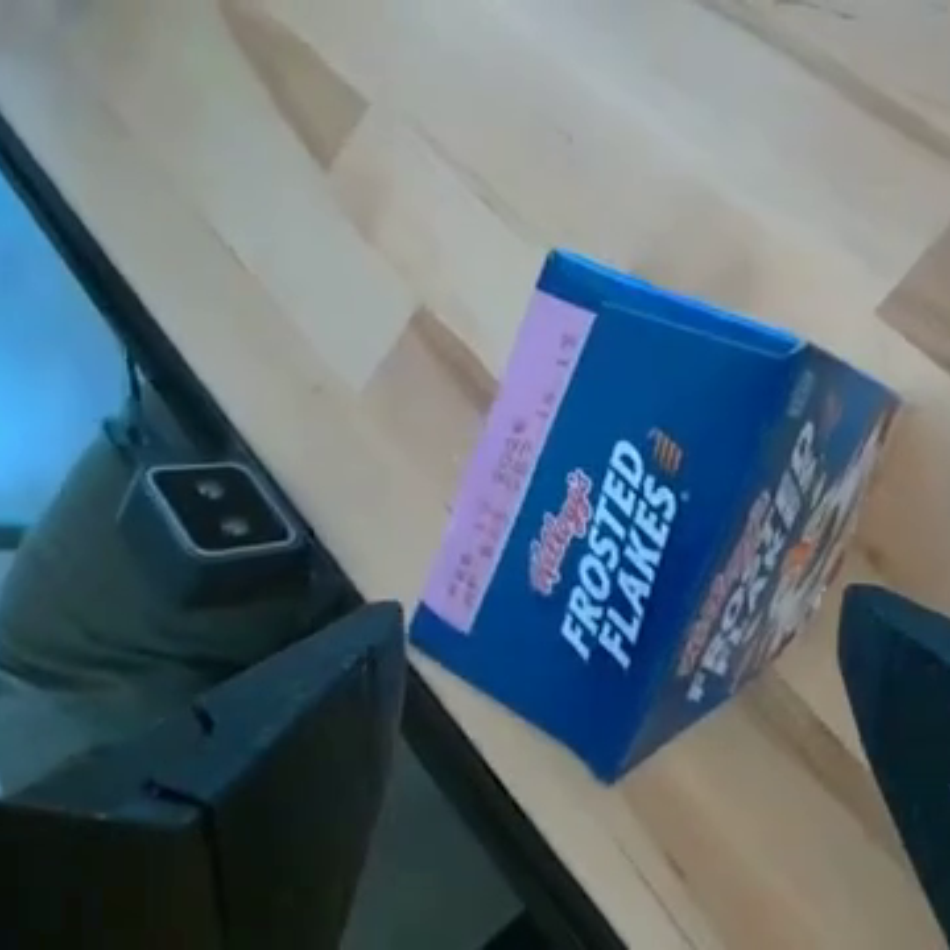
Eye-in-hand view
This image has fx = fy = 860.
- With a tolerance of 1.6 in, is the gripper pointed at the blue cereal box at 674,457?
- Yes.
